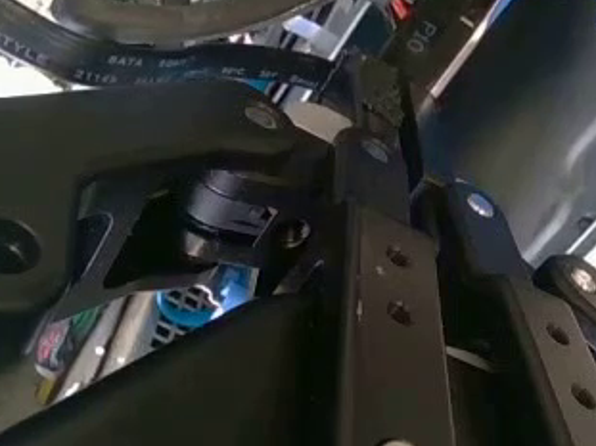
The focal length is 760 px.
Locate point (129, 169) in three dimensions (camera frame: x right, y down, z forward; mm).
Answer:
(-20, -6, 90)

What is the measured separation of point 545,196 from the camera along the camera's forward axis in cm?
19.3

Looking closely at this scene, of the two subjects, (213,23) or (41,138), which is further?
(213,23)

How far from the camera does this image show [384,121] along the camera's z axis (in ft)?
0.42

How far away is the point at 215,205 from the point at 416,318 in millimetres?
35

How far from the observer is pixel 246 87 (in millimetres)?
113

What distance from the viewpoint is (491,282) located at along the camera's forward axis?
10.2 centimetres

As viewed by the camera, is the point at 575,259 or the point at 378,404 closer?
the point at 378,404

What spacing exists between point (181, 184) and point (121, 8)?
3.4 centimetres

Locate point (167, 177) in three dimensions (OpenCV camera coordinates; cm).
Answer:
(-1.6, -0.6, 9.7)

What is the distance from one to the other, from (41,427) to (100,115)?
41 mm

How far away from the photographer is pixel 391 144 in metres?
0.12

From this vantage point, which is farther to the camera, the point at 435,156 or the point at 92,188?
the point at 435,156

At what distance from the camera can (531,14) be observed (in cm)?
25.2

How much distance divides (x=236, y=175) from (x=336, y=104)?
1.38 inches

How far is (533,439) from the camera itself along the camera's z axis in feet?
0.26

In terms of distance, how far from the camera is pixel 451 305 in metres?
0.11
